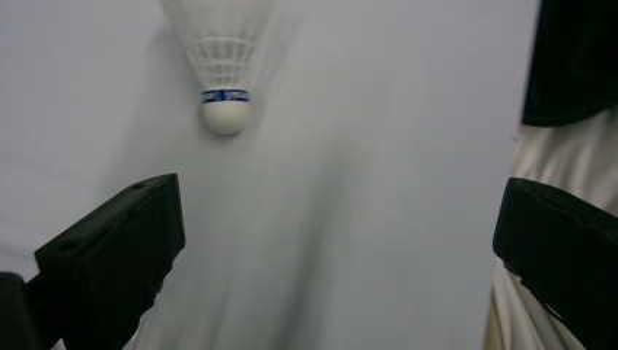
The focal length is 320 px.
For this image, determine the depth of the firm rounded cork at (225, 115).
Approximately 17 cm

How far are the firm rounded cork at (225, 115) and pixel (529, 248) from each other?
Approximately 15 cm

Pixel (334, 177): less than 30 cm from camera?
Yes

